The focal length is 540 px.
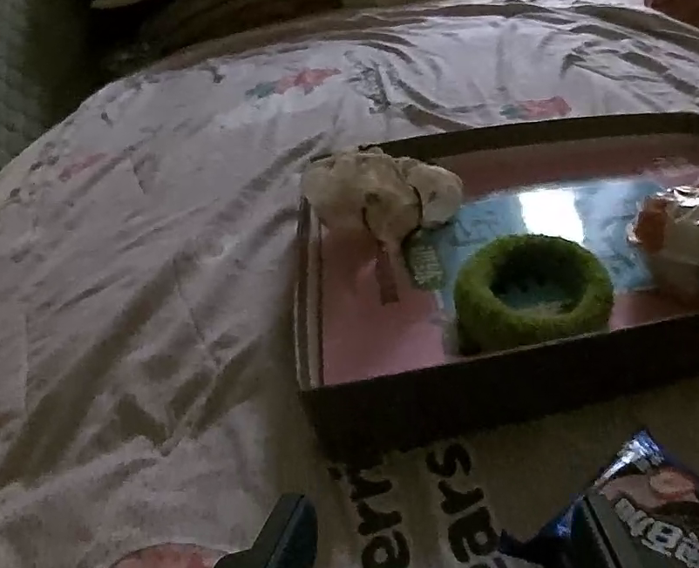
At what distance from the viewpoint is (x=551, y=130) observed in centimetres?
36.5

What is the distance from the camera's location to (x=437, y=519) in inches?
6.65

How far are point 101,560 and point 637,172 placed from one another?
0.386 m

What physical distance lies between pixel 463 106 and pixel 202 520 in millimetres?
418

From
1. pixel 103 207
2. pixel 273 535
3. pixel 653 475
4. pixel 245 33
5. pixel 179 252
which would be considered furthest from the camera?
pixel 245 33

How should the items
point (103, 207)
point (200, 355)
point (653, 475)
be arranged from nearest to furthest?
1. point (653, 475)
2. point (200, 355)
3. point (103, 207)

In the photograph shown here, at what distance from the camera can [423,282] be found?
276 millimetres

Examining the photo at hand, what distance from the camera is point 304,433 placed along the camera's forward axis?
8.47 inches

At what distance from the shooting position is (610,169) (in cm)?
34.2

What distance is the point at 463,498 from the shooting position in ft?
0.567

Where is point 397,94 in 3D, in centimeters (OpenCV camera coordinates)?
(4.2, -19.5, 52.8)

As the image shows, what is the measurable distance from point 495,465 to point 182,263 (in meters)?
0.240

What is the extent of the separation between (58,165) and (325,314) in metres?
0.512

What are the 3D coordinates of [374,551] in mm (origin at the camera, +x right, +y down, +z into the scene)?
(6, 89, 164)

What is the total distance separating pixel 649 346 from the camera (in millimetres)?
179

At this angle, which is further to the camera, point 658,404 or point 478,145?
point 478,145

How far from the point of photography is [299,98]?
0.566 m

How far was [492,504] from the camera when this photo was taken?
168 millimetres

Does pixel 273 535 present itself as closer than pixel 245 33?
Yes

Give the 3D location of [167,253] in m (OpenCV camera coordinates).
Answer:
(-0.125, -0.024, 0.355)

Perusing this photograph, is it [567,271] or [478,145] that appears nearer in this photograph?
[567,271]

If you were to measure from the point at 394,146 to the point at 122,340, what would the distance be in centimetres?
21.8

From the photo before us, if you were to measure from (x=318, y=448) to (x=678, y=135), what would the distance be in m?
0.358
